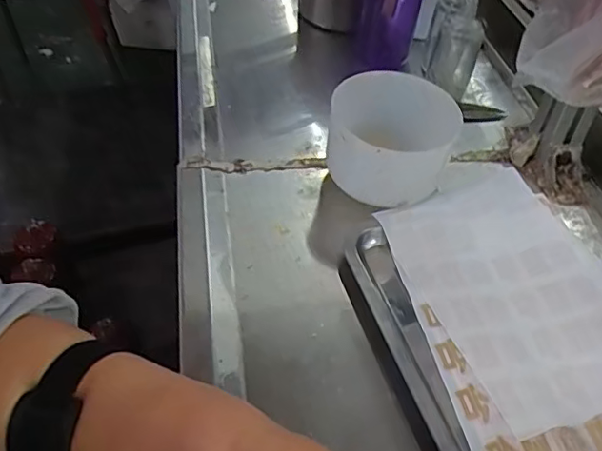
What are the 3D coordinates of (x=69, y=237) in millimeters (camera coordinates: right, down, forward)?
(-490, 25, 1224)

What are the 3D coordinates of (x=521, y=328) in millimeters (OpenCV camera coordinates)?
(183, 86, 455)

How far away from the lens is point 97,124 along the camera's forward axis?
4.836 ft

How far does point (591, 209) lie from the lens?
1.827 ft

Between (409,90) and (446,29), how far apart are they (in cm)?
16.7

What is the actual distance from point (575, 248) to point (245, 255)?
0.298 meters

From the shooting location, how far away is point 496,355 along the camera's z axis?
17.23 inches

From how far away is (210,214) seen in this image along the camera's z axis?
0.517 metres

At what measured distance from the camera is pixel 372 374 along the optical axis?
0.418 metres

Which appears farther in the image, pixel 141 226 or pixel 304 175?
pixel 141 226

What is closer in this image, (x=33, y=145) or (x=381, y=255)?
(x=381, y=255)

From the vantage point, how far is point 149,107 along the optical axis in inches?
55.23

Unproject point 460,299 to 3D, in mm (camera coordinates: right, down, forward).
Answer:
(136, 63, 471)

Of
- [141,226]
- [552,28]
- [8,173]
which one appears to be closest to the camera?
[552,28]

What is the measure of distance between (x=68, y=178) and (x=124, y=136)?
0.557ft

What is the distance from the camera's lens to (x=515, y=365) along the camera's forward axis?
431mm

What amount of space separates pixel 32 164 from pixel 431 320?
1264 millimetres

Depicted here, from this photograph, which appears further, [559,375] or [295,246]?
[295,246]

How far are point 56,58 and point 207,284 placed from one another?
1.802 m

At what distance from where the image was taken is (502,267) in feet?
1.608

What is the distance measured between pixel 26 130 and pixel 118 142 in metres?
0.285

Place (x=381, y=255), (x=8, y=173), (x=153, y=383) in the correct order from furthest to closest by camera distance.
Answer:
(x=8, y=173), (x=381, y=255), (x=153, y=383)

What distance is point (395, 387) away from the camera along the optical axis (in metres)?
0.409
